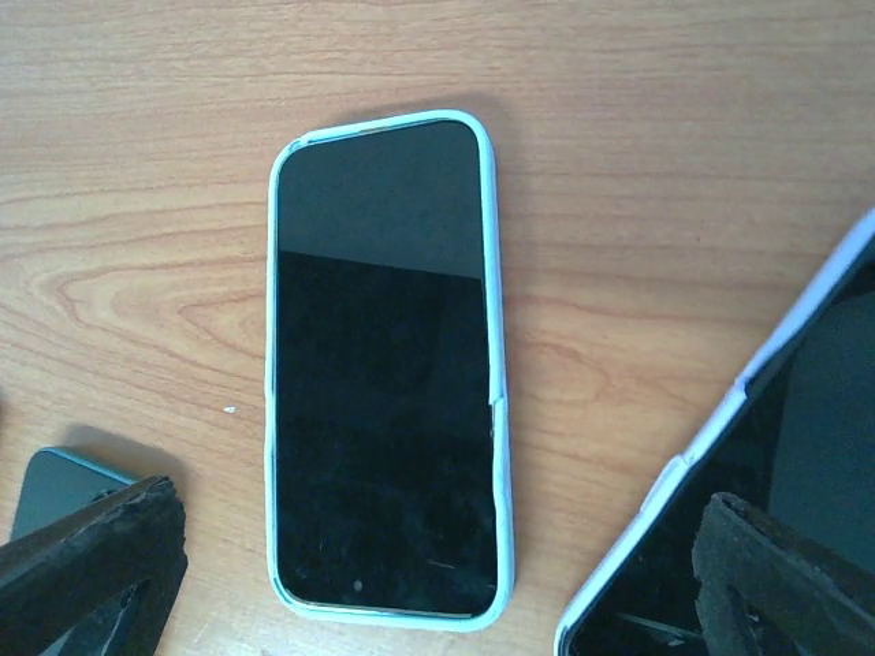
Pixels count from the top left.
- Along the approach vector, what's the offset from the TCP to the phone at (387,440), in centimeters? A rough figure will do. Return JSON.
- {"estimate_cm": 5}
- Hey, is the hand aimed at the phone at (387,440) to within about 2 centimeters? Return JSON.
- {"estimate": false}
